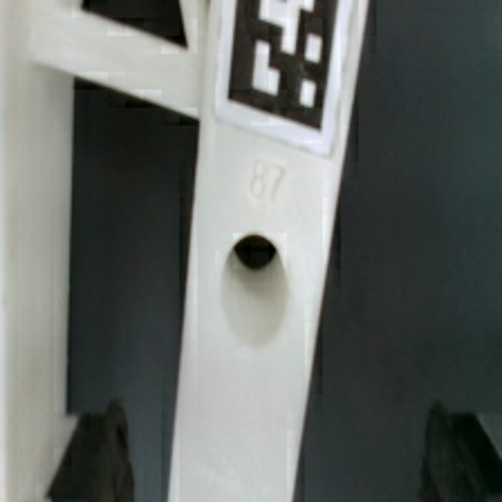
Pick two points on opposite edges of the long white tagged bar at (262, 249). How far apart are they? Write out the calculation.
Real size ≈ 3.1 cm
Edge pixels: (191, 243), (325, 256)
Size in the image = sqrt((325 - 191)^2 + (256 - 243)^2) = 135 px
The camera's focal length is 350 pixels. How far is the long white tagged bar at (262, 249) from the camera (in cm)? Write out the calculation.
Depth = focal length * real size / size in the image = 350 * 3.1 / 135 = 8.0 cm
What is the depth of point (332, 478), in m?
0.12
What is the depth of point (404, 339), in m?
0.12
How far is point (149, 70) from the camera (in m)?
0.08
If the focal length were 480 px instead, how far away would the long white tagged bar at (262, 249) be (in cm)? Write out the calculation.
Depth = focal length * real size / size in the image = 480 * 3.1 / 135 = 11.0 cm
